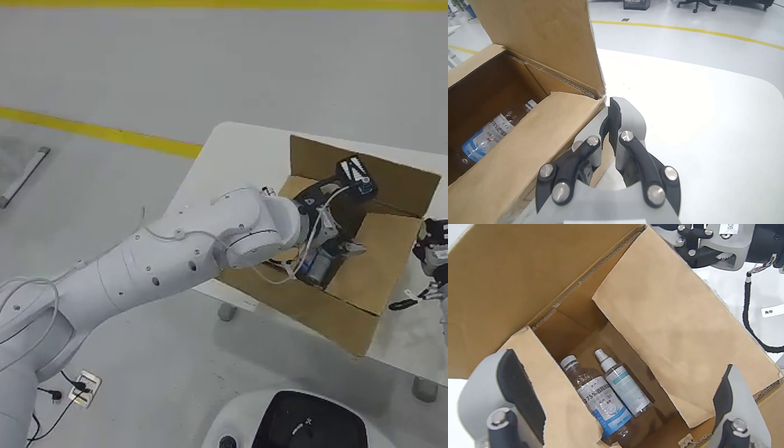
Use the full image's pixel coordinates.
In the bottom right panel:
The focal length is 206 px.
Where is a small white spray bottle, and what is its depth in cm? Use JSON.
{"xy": [623, 385], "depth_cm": 36.2}
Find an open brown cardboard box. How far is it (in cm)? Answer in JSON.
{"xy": [679, 312], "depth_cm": 24.5}
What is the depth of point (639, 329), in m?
0.273
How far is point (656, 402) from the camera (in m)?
0.373
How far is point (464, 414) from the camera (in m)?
0.081
